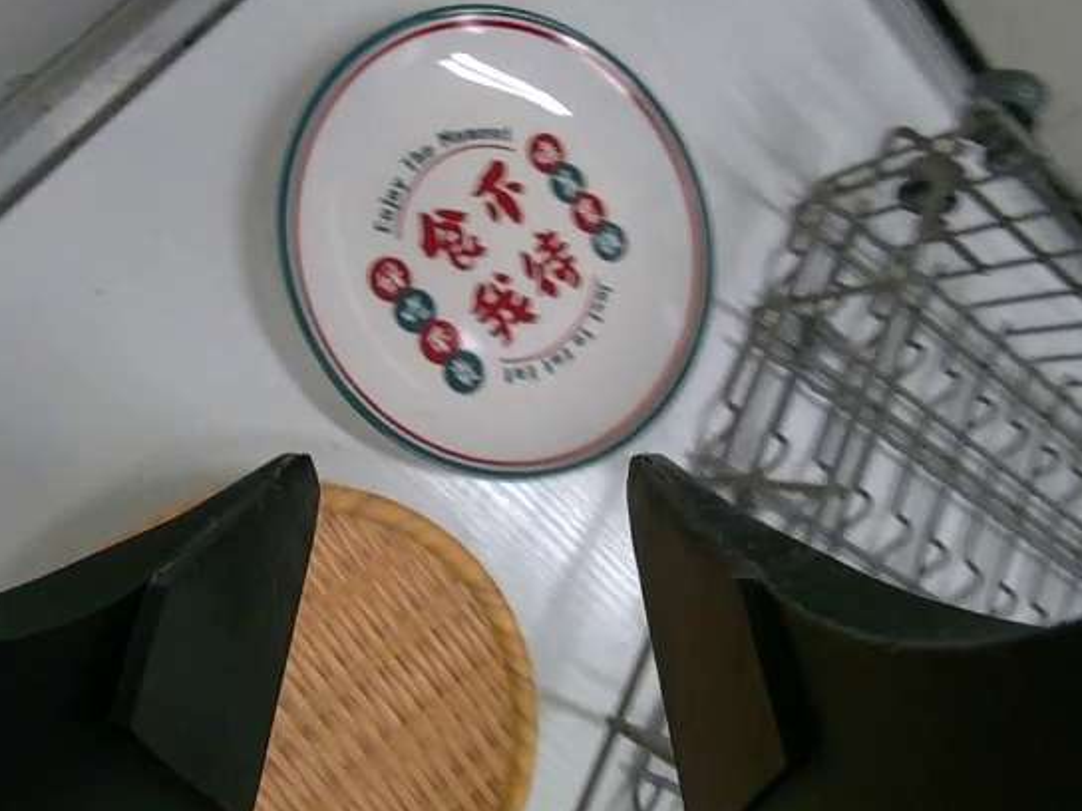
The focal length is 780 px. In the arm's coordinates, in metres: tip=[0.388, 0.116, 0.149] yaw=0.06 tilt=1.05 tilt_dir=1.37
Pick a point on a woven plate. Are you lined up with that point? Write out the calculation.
Woven plate: pixel (402, 744)
Going straight down, the gripper lands at: (326, 466)
Gap right in the picture ≈ 0.026 m
Gap up in the picture ≈ -0.096 m
Picture right, in the arm's axes = (cos(yaw), sin(yaw)) = (cos(0.06), sin(0.06)) = (0.998, 0.060)
Picture up, in the arm's axes = (-sin(yaw), cos(yaw)) = (-0.060, 0.998)
Move = gap right × picture right + gap up × picture up = 0.026 × (0.998, 0.060) + (-0.096) × (-0.060, 0.998) = (0.032, -0.094) m
Target = tip + move = (0.388, 0.116) + (0.032, -0.094) = (0.420, 0.022) m
Length of the move = √(0.032² + (-0.094)²) = 0.099 m
Lined up (within 0.02 m)? 0.099 ≥ 0.02, so no
